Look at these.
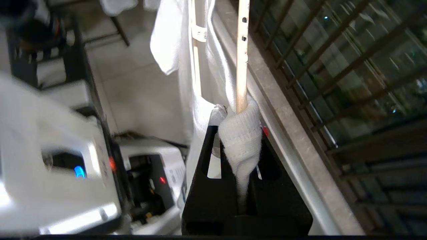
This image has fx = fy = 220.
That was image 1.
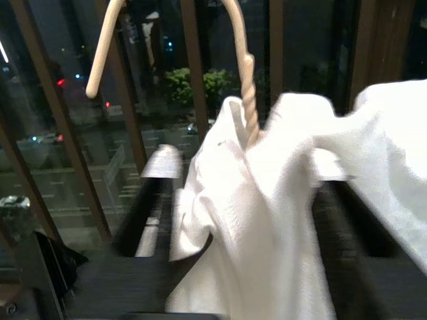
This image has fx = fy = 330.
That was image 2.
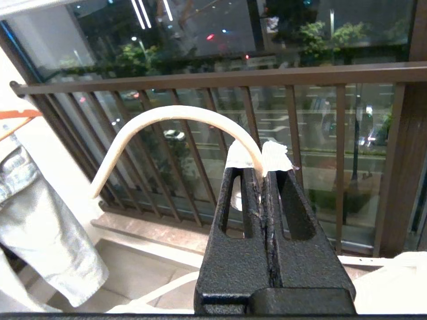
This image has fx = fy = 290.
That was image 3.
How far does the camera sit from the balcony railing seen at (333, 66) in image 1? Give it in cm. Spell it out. Eighty-nine centimetres
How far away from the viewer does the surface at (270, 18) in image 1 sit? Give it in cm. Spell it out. One hundred fifteen centimetres
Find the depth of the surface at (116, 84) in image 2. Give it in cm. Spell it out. Sixty centimetres
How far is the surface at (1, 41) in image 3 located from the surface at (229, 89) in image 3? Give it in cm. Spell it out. Ninety-seven centimetres
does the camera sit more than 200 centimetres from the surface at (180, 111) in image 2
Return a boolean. False
